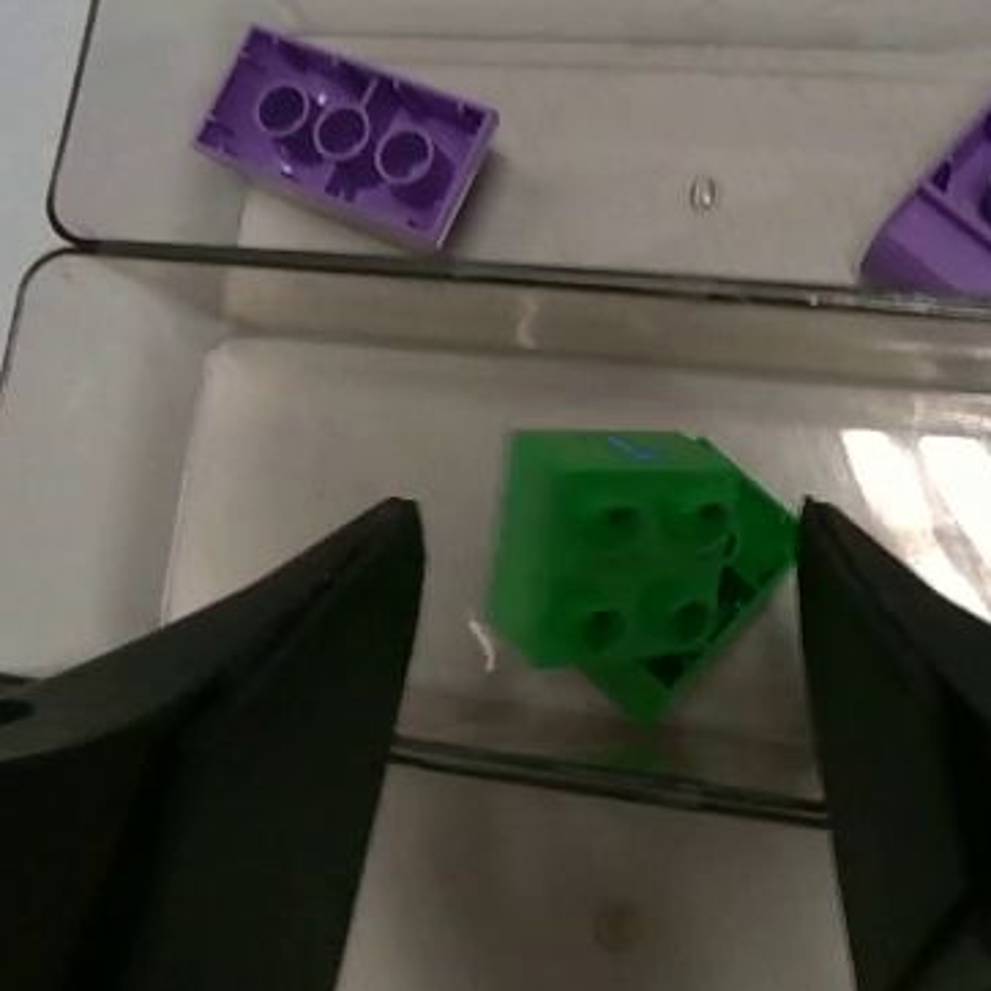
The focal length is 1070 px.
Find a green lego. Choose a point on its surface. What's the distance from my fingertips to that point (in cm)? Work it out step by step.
Where the fingertips would meet: pixel (607, 528), depth ≈ 14.9 cm
Green lego: pixel (618, 536), depth ≈ 18.6 cm
Forward = object depth - fingertip depth = 18.6 - 14.9 = 3.7 cm
Right of the fingertips ≈ 0.0 cm
Down from the fingertips ≈ 0.5 cm
Distance = sqrt(forward^2 + right^2 + down^2) = sqrt(3.7^2 + 0.0^2 + 0.5^2) = 3.7 cm
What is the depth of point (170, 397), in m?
0.240
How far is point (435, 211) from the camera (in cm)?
23.7
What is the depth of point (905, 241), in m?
0.208
